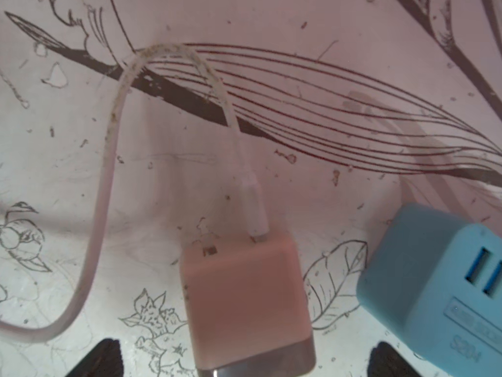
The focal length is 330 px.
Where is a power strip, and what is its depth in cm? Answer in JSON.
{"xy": [482, 314], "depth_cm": 11.9}
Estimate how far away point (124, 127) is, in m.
0.119
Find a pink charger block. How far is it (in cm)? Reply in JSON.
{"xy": [240, 277], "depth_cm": 10.6}
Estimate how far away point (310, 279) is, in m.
0.138
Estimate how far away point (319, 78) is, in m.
0.130
